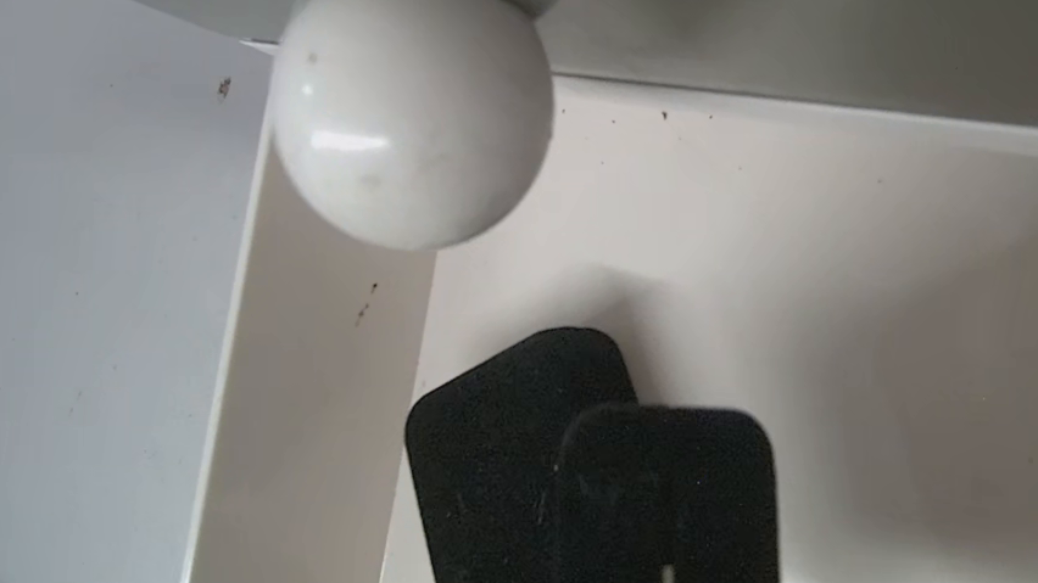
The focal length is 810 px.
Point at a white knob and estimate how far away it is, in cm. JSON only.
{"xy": [409, 90], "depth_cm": 7.3}
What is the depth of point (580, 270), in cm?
19.1
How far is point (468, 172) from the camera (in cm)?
7.7
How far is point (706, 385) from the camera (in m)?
0.172
